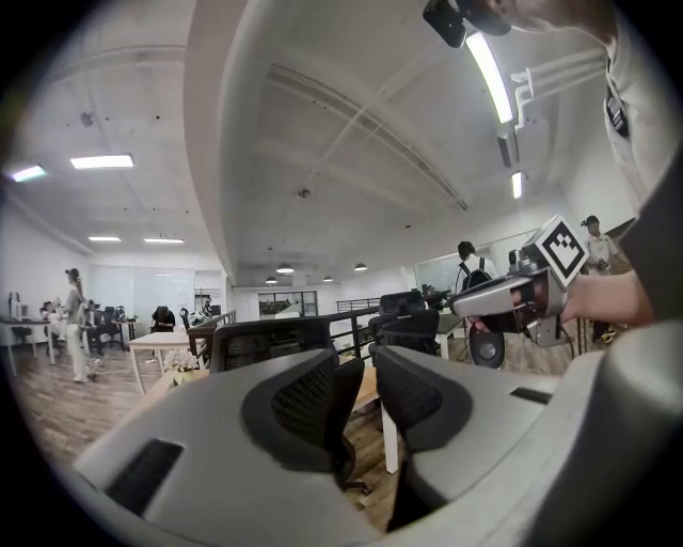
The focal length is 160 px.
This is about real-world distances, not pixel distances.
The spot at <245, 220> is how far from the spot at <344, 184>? about 2.63 m
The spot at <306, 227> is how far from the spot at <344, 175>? about 2.05 m
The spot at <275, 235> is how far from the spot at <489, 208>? about 6.36 m
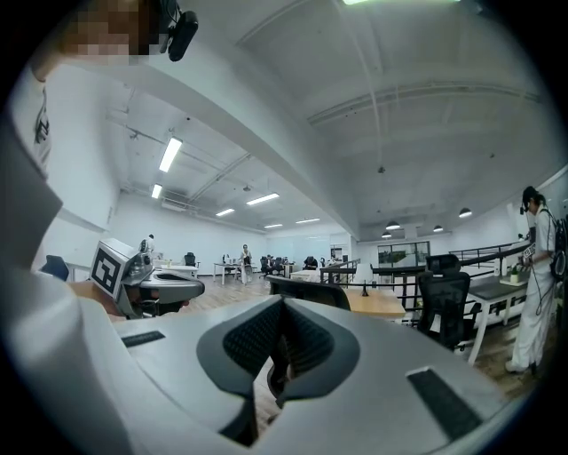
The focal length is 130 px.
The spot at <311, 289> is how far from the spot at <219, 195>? about 5.42 m
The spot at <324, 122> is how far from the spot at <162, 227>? about 6.44 m
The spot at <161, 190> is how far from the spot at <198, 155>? about 3.10 m
